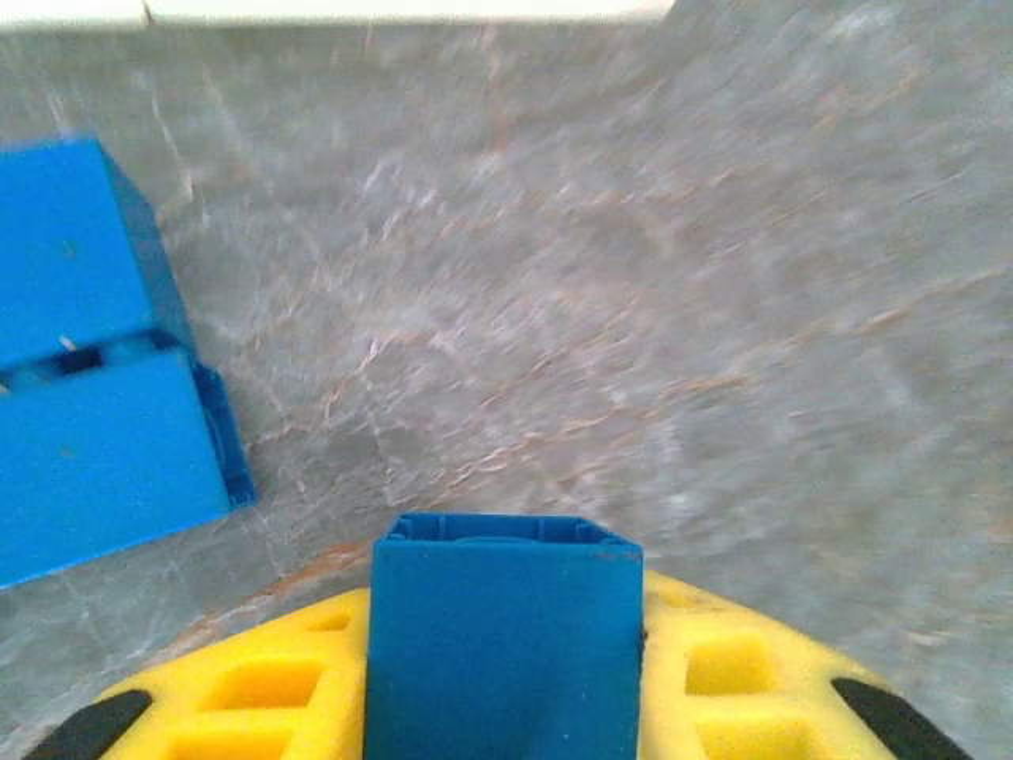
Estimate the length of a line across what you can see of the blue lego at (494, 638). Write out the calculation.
Actual size ≈ 3.1 cm
Edges: (369, 635), (641, 642)
Apparent size = √((641 − 369)² + (642 − 635)²) = 272 px
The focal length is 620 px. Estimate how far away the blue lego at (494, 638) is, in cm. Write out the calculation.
Depth = focal length × actual size / apparent size = 620 × 3.1 / 272 = 7.1 cm
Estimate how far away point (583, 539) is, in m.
0.09
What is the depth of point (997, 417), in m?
0.19
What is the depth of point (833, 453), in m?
0.18
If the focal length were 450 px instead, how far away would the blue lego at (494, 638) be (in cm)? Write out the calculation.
Depth = focal length × actual size / apparent size = 450 × 3.1 / 272 = 5.1 cm
